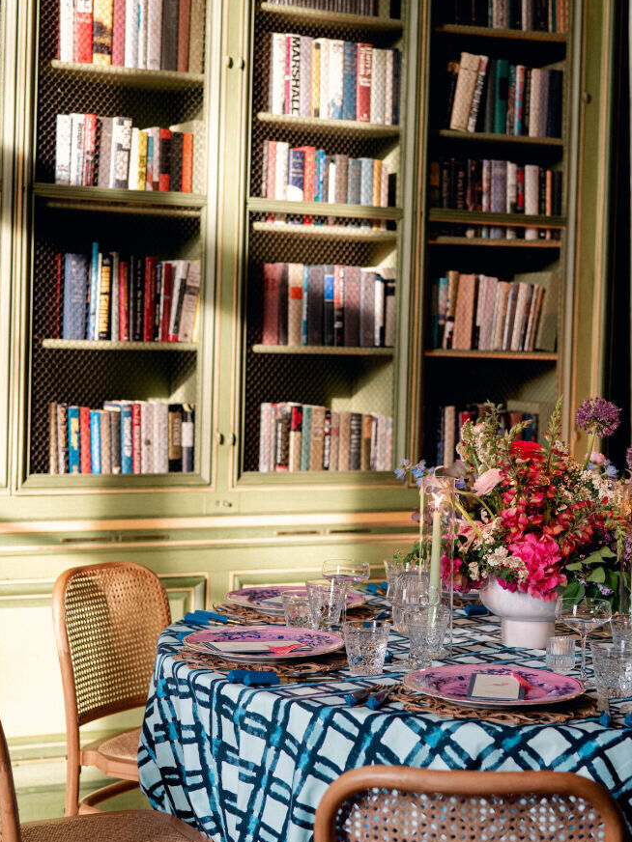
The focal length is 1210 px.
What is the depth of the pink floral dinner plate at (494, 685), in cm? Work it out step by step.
Opposite edges: (404, 685), (583, 686)
Physical size ≈ 29.1 cm
Apparent size = √((583 - 404)² + (686 - 685)²) = 179 px
Depth = focal length × physical size / apparent size = 1210 × 29.1 / 179 = 196.7 cm
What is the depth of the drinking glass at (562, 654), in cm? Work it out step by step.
Opposite edges: (563, 635), (563, 674)
Physical size ≈ 6.5 cm
Apparent size = 674 - 635 = 39 px
Depth = focal length × physical size / apparent size = 1210 × 6.5 / 39 = 201.7 cm
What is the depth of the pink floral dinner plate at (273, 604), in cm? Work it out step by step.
Opposite edges: (225, 600), (365, 600)
Physical size ≈ 30.3 cm
Apparent size = 365 - 225 = 140 px
Depth = focal length × physical size / apparent size = 1210 × 30.3 / 140 = 261.9 cm
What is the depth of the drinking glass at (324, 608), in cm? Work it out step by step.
Opposite edges: (326, 579), (326, 631)
Physical size ≈ 9.8 cm
Apparent size = 631 - 579 = 52 px
Depth = focal length × physical size / apparent size = 1210 × 9.8 / 52 = 228.0 cm
